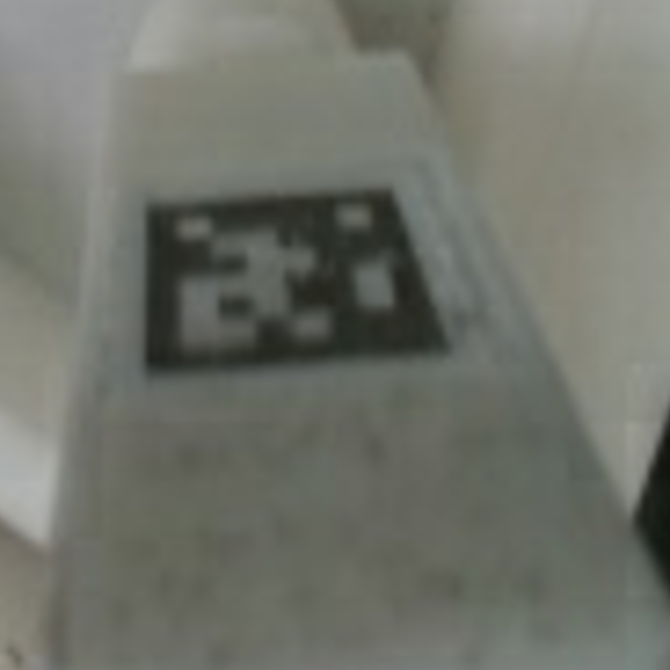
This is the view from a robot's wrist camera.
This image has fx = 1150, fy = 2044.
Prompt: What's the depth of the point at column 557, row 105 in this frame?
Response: 122 mm

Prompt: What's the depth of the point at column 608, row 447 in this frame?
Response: 130 mm

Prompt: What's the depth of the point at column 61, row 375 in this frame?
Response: 131 mm

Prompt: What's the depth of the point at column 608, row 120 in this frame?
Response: 122 mm

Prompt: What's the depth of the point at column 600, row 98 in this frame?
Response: 122 mm

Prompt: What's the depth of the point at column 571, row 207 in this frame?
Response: 124 mm

